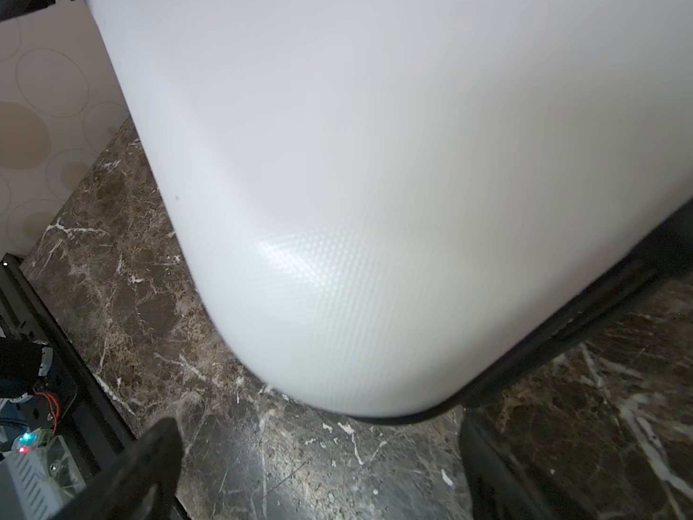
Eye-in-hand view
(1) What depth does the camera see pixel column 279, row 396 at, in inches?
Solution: 10.8 in or so.
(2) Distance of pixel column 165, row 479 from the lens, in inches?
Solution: It's roughly 3.2 in from the lens.
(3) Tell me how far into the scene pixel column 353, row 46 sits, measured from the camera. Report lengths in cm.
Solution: I'd say 7.4 cm.
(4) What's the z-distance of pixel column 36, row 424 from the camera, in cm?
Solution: Its depth is about 34.4 cm.
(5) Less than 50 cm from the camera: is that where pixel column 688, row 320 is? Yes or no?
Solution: yes
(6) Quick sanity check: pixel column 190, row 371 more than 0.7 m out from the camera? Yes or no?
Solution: no
